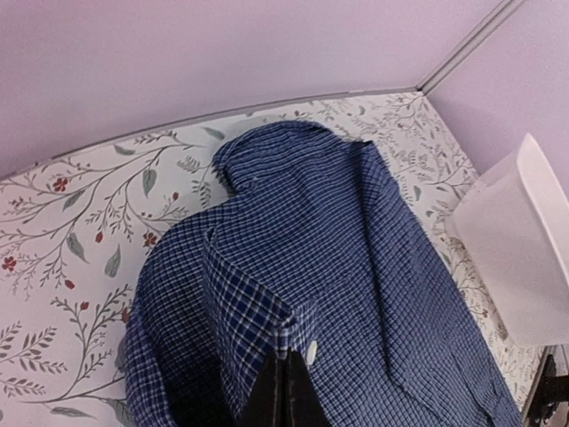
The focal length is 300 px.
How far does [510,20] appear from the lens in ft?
1.462

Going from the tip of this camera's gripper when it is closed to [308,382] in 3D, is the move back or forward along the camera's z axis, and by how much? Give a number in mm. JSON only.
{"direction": "back", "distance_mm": 21}

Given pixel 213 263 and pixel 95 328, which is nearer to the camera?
pixel 213 263

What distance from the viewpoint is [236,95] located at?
35.7 centimetres

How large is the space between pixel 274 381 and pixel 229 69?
12.30 inches

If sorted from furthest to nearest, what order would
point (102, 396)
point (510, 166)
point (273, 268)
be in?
point (510, 166) → point (273, 268) → point (102, 396)

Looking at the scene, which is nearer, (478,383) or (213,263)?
(213,263)

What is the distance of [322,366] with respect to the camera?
27.2 centimetres

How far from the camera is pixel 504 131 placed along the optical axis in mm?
565

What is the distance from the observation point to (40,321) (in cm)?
19.0

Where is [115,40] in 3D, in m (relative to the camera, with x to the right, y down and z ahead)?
(-0.134, -0.136, 0.192)

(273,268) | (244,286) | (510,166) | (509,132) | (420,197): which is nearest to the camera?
(244,286)

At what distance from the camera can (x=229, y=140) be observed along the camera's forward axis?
1.140ft

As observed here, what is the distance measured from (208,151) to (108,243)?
0.486ft

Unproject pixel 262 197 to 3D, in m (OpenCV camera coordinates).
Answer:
(-0.019, -0.013, 0.311)

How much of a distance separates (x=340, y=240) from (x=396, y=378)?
0.175 meters

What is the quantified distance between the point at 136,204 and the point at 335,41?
1.022ft

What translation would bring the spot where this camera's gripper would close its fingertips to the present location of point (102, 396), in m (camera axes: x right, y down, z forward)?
(-0.149, 0.103, 0.095)

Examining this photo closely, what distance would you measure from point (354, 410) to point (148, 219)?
0.281 m

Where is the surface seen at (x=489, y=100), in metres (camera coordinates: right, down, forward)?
(0.492, -0.259, 0.570)

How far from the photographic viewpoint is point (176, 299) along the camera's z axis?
9.07 inches

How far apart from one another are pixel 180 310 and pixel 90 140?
20.3 centimetres

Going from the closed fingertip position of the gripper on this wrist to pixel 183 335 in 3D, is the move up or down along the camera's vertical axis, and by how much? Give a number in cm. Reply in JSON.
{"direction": "down", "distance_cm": 4.9}

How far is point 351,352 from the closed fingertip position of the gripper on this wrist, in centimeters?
23.5

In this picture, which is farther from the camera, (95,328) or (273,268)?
(273,268)

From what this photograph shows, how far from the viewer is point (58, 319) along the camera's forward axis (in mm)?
198

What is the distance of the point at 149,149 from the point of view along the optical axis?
0.300 m
